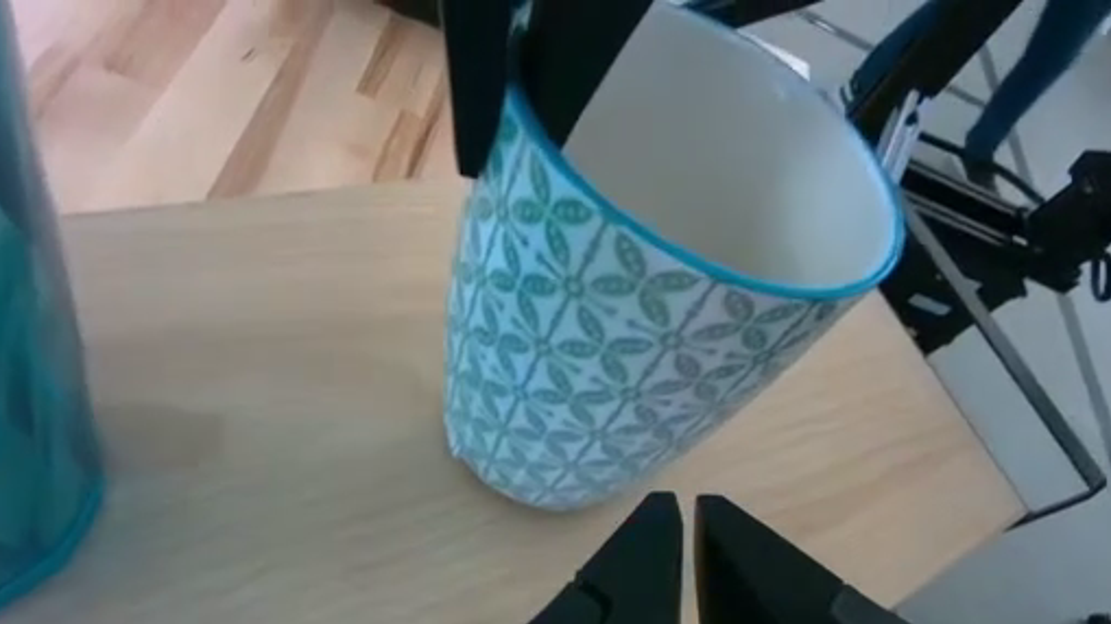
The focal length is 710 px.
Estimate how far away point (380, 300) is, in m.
0.21
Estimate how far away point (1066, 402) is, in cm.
219.4
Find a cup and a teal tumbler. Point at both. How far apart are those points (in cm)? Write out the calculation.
Cup: at (673, 247), depth ≈ 11.1 cm
Teal tumbler: at (9, 444), depth ≈ 12.1 cm
Difference in the image plane ≈ 11.8 cm
Depth difference = 12.1 − 11.1 = 1.0 cm
Straight-line distance = √(difference in the image plane² + depth difference²) = √(11.8² + 1.0²) = 11.8 cm
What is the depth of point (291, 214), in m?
0.21
